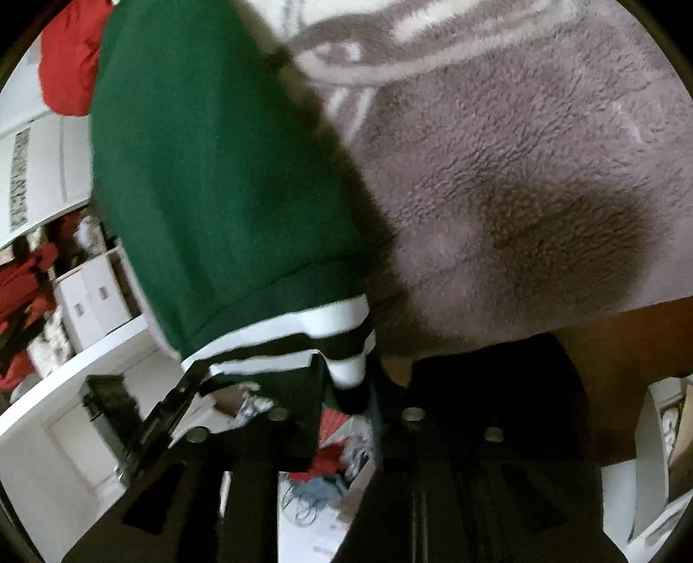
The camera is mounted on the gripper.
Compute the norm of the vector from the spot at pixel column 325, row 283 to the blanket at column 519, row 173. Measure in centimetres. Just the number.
8.1

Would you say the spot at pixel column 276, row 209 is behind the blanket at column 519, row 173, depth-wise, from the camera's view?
yep

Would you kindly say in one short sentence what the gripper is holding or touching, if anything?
The gripper appears to be touching the cuff or hem of a piece of clothing.

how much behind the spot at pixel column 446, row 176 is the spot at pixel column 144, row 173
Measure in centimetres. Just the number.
4.4

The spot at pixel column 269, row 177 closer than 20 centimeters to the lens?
yep

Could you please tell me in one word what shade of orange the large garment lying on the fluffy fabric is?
Green

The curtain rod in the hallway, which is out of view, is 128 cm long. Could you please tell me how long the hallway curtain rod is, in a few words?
128 cm long

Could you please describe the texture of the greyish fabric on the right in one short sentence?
It looks soft and fluffy, with a plush pile.

